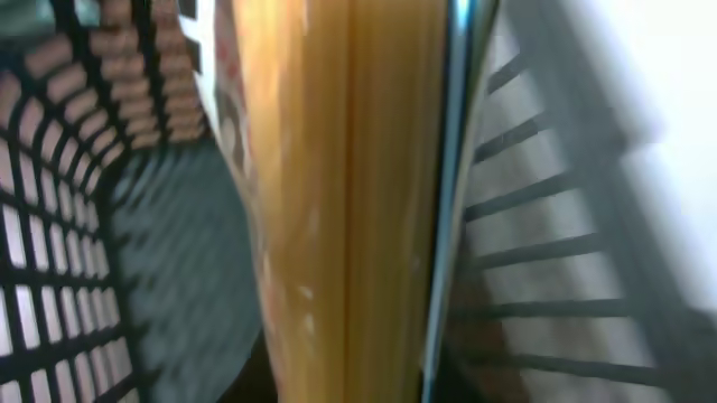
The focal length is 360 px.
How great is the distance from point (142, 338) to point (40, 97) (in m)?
0.172

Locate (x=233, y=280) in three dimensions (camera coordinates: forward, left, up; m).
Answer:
(0.287, 0.096, -0.064)

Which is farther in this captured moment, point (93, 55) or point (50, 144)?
point (50, 144)

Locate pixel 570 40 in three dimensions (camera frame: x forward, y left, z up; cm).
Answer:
(18.7, -11.2, 8.3)

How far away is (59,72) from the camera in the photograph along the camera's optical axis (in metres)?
0.186

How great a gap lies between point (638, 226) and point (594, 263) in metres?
0.033

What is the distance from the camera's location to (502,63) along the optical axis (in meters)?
0.221

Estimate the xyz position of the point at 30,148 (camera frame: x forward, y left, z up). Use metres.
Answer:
(0.192, 0.173, 0.028)

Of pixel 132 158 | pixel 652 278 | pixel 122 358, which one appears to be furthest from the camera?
pixel 132 158

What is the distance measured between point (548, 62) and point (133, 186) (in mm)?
296

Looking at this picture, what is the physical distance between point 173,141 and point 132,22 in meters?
0.117

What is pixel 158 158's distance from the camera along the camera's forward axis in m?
0.288

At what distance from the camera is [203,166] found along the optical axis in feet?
0.979

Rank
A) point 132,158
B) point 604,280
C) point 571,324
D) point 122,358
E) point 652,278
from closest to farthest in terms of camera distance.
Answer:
point 652,278, point 604,280, point 571,324, point 122,358, point 132,158

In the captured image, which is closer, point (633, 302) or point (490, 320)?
point (633, 302)

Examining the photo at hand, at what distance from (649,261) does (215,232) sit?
0.281 m

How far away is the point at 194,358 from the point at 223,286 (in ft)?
0.183

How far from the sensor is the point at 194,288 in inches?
10.98

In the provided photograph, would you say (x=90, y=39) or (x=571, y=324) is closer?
(x=90, y=39)

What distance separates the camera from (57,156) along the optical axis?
0.702ft

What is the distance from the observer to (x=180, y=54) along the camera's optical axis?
0.208m

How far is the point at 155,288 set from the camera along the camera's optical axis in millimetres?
271

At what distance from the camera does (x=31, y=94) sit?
7.25 inches
